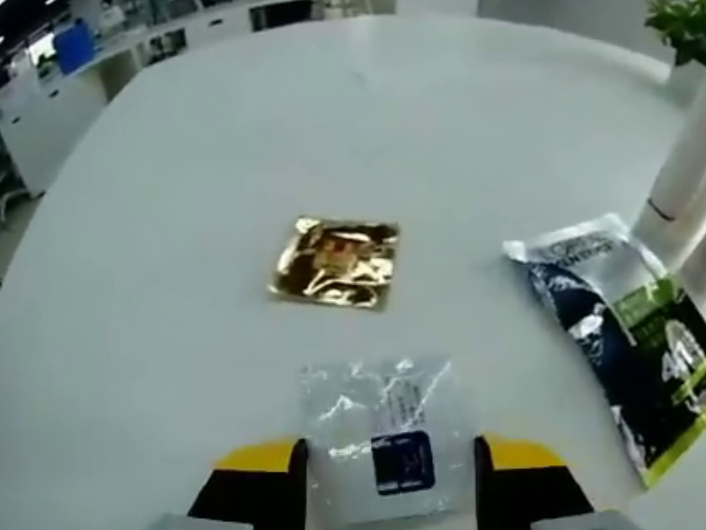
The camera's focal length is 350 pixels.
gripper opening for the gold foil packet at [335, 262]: 2.6 in.
